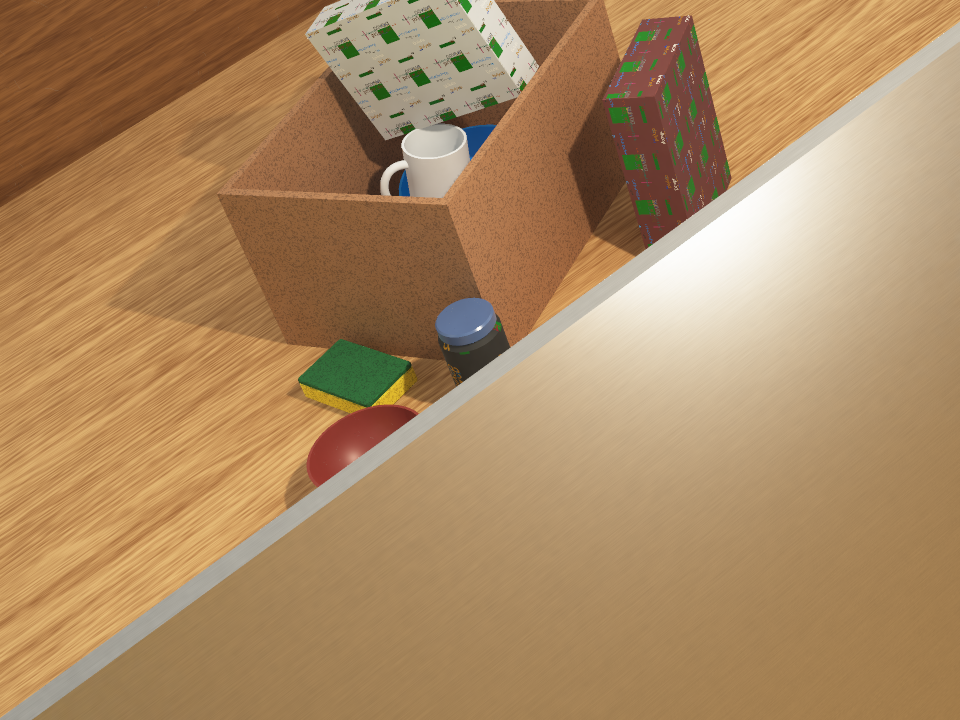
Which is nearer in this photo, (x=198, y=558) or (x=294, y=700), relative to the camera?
(x=294, y=700)

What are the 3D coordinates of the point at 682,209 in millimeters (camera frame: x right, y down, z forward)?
(220, -163, 1852)

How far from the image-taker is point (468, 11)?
1.846 meters

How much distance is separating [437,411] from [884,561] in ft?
1.888

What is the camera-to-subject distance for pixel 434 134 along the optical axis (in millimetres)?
2008

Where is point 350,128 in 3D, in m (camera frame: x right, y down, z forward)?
(-0.156, -0.279, 2.060)

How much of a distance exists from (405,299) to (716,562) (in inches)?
21.88

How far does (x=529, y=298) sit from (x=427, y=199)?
203 mm

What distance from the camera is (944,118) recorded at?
139.1cm

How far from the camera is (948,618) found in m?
1.686

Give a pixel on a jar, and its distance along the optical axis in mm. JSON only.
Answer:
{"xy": [470, 337], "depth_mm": 1748}

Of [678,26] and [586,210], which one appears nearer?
[678,26]

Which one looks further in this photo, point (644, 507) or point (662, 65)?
point (662, 65)

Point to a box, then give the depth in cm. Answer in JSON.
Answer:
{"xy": [422, 58], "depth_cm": 191.4}

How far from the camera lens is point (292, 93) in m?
2.488

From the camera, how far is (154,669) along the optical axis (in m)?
1.128

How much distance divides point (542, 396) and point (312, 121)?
847 millimetres

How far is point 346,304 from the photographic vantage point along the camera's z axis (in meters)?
1.906

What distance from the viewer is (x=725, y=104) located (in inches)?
83.71
